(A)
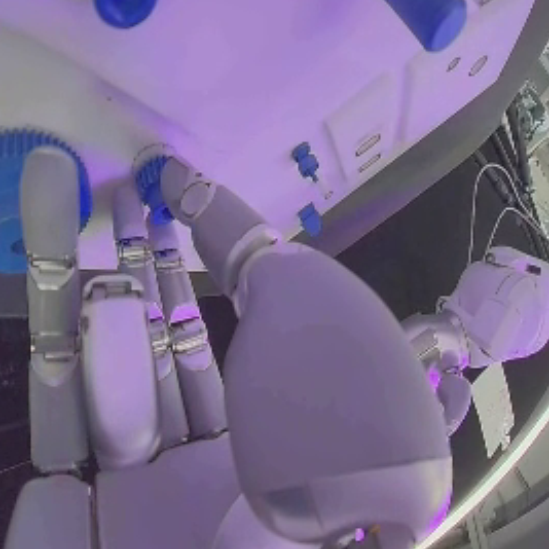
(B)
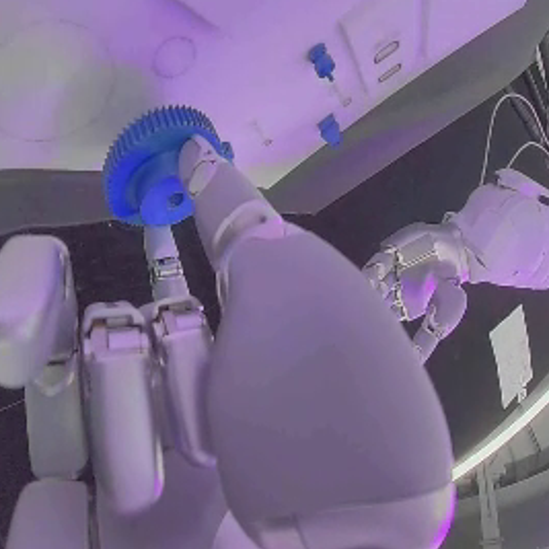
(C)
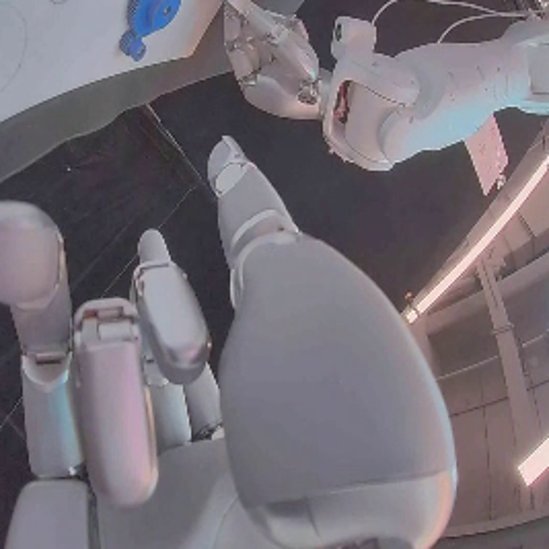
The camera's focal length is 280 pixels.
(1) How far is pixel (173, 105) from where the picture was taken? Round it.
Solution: 91 cm
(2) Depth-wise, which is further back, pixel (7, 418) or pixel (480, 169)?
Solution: pixel (480, 169)
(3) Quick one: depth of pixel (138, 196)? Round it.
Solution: 79 cm
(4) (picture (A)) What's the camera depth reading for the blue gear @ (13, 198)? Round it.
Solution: 6 cm
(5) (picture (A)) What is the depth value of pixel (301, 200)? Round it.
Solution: 27 cm
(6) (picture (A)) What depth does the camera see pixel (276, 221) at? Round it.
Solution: 28 cm
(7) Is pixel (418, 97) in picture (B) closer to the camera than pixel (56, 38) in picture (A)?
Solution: nope
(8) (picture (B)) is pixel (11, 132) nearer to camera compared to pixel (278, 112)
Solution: yep
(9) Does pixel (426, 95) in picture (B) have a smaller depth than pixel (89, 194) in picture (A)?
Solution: nope
